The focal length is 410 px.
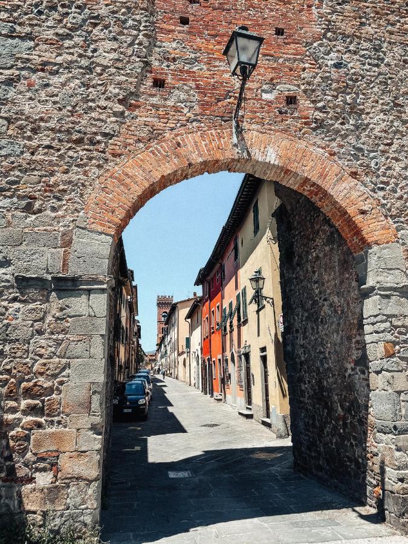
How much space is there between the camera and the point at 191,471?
27.1 ft

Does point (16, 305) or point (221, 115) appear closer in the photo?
point (16, 305)

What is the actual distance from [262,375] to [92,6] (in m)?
11.4

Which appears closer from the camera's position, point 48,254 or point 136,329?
point 48,254

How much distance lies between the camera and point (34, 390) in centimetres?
454

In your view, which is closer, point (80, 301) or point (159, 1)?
point (80, 301)

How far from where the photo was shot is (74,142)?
520 cm

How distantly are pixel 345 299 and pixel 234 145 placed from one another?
288 cm

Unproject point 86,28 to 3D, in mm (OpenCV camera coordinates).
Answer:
(-1579, -3259, 5535)

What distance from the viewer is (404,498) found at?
4.91 m

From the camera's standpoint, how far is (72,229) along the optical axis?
4.97 meters

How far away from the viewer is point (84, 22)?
18.2 ft

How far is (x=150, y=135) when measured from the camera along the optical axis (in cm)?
539

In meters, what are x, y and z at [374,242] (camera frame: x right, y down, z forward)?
(2.33, -0.40, 5.66)

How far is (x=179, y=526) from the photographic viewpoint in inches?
201

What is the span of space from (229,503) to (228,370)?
14332mm

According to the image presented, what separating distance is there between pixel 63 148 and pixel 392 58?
16.9ft

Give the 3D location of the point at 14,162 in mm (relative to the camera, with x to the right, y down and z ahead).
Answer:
(-2322, -1342, 5055)

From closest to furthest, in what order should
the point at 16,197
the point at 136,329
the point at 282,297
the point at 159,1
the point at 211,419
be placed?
the point at 16,197
the point at 159,1
the point at 282,297
the point at 211,419
the point at 136,329

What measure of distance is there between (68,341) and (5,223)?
63.0 inches

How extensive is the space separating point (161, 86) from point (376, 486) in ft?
19.9

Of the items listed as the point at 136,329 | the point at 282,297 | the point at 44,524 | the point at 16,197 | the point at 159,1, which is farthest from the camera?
the point at 136,329

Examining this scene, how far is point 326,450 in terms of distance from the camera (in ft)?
22.7
